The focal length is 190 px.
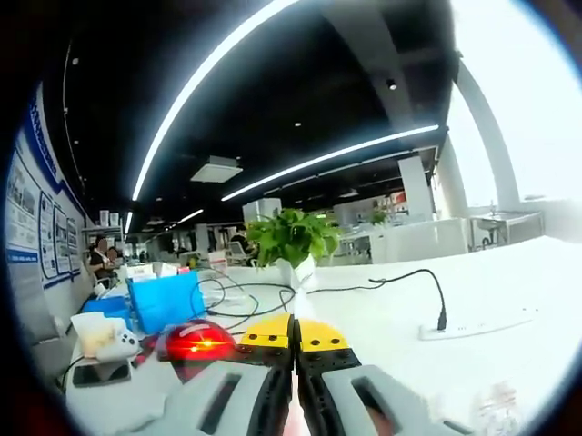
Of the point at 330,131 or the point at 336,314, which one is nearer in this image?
the point at 336,314

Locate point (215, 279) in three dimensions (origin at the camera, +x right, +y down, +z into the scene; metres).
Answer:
(-0.533, 0.343, 1.067)

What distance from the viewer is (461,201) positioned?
3116mm

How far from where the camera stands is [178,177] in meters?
3.698

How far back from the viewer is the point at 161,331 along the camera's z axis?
1.132 feet

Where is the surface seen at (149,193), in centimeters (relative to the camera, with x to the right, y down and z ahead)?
(-412.0, -83.1, 392.8)

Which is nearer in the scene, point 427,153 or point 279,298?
point 279,298

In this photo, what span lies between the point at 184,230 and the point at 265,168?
3190mm

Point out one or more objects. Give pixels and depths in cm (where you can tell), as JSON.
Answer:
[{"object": "red light", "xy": [195, 343], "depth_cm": 14.7}, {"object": "blue box", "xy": [164, 302], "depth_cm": 38.3}, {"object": "packet", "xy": [302, 304]}, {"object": "power strip", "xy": [474, 320]}, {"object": "potted plant", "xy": [291, 238], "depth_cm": 67.6}]

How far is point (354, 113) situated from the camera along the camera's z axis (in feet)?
8.758

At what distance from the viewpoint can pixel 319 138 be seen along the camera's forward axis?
132.68 inches

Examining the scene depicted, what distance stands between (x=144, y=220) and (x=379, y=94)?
7.032 metres

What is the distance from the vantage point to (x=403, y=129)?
10.215ft

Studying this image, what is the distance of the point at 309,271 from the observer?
0.724 m

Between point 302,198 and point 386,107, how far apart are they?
11.583ft

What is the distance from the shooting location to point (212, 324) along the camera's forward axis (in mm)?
177

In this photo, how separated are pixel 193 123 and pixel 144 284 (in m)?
2.851

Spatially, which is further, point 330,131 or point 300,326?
point 330,131
